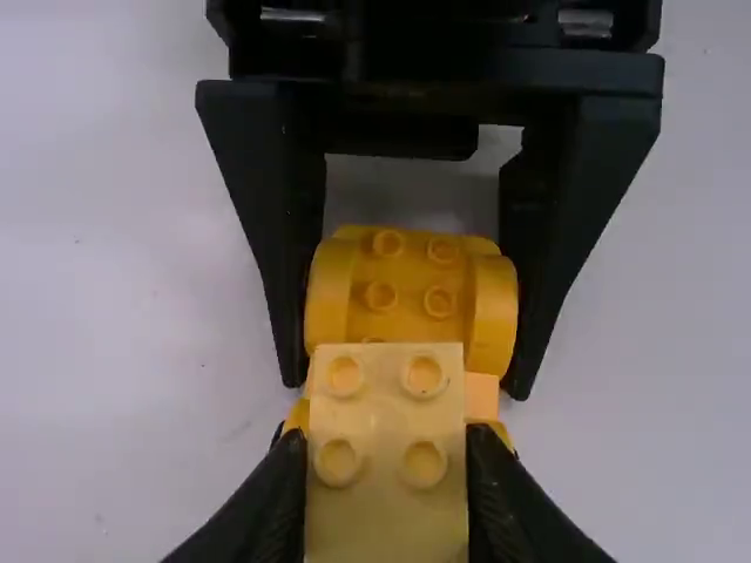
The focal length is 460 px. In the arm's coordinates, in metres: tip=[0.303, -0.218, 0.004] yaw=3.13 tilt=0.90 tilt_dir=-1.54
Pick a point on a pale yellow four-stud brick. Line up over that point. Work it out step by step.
Pale yellow four-stud brick: at (385, 506)
Spot straight below the gripper: (387, 452)
Offset right in the image ≈ 0.000 m
Offset up in the image ≈ -0.010 m
Image right, in the arm's axes = (cos(yaw), sin(yaw)) = (cos(3.13), sin(3.13)) = (-1.000, 0.012)
Image up, in the arm's axes = (-sin(yaw), cos(yaw)) = (-0.012, -1.000)
Move = offset right * image right + offset up * image up = 0.000 * (-1.000, 0.012) + (-0.010) * (-0.012, -1.000) = (0.000, 0.010) m
Target = tip + move = (0.303, -0.218) + (0.000, 0.010) = (0.303, -0.208) m
Length of the move = sqrt(0.000^2 + 0.010^2) = 0.010 m
Already lined up (within 0.02 m)? 0.010 < 0.02, so yes
